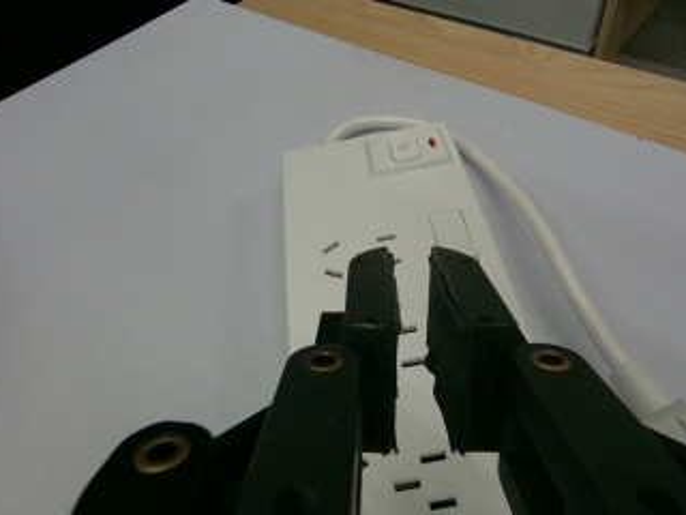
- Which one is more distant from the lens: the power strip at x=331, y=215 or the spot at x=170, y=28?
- The more distant is the spot at x=170, y=28.
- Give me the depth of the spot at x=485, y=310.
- Roughly 7.8 cm.
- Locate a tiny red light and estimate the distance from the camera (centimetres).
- x=431, y=140, 22.7 cm
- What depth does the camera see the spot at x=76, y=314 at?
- Looks like 23.1 cm.
